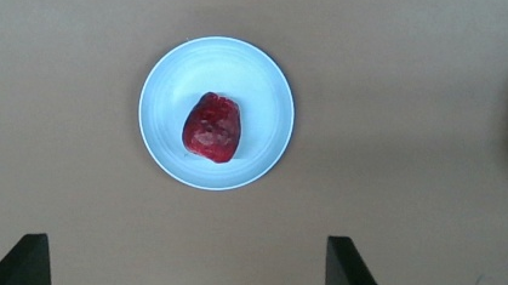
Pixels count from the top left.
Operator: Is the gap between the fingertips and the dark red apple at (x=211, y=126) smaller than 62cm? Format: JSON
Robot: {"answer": true}
